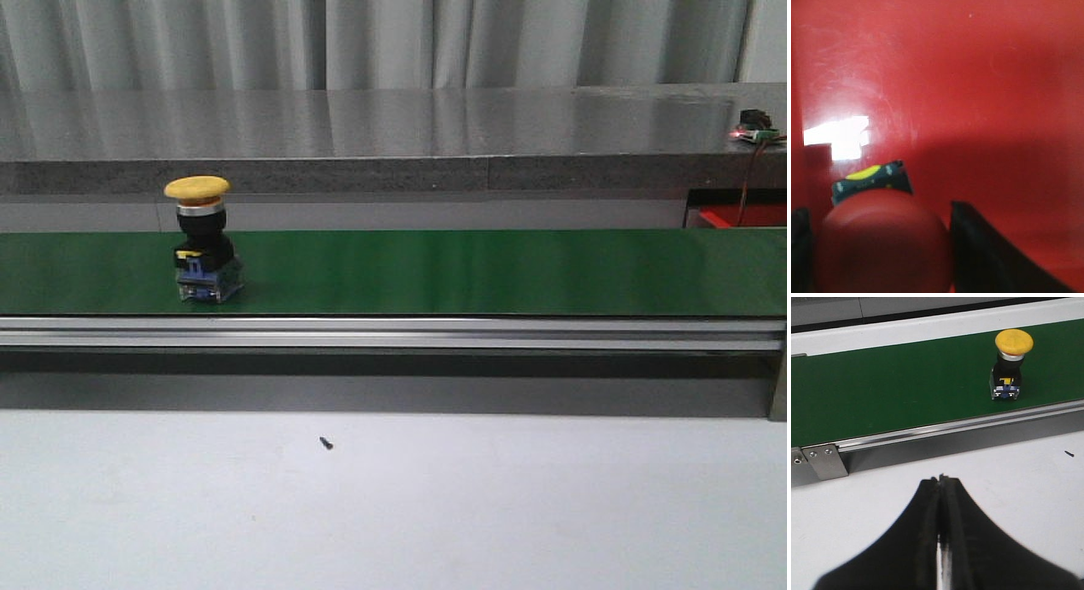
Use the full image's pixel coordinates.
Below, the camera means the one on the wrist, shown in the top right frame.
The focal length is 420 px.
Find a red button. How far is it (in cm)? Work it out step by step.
Position in the image: (883, 266)
Edges: (814, 262), (952, 262)
Span in pixels = 952 − 814 = 138 px
Physical span ≈ 3.4 cm
Depth = focal length × physical span / span in pixels = 420 × 3.4 / 138 = 10.3 cm
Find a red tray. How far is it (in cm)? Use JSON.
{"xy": [992, 57], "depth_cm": 22.6}
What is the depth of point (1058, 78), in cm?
22.3
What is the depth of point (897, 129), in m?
0.229
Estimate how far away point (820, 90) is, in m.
0.231
